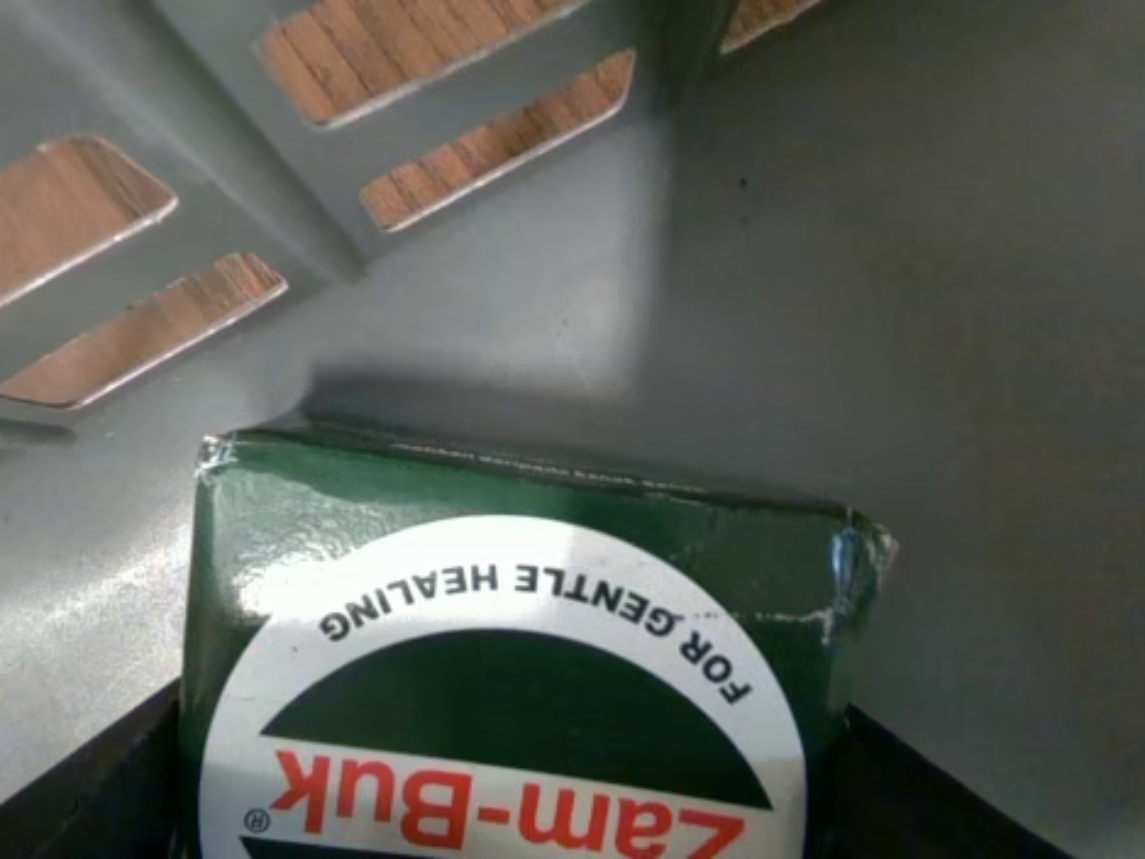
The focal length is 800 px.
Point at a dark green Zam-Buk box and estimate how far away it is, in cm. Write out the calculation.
Location: (516, 660)
Edges: (185, 646), (843, 694)
Span in pixels = sqrt((843 - 185)^2 + (694 - 646)^2) = 660 px
Actual span ≈ 6.5 cm
Depth = focal length * actual span / span in pixels = 800 * 6.5 / 660 = 7.9 cm
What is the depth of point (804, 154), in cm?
11.2
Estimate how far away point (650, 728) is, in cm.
7.7
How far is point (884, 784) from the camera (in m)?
0.07
